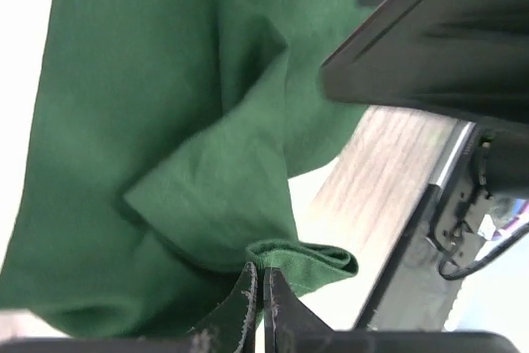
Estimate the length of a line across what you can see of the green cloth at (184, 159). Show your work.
True size: about 15.2 cm
Edges: (27, 158), (327, 161)
Apparent size = sqrt((327 - 27)^2 + (161 - 158)^2) = 300 px
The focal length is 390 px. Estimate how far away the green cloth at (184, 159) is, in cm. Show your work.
Distance = focal length * true size / apparent size = 390 * 15.2 / 300 = 19.8 cm
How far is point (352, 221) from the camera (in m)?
0.280
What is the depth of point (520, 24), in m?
0.092
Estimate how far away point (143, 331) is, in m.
0.166
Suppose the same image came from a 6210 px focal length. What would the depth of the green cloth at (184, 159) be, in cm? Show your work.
Distance = focal length * true size / apparent size = 6210 * 15.2 / 300 = 314.6 cm
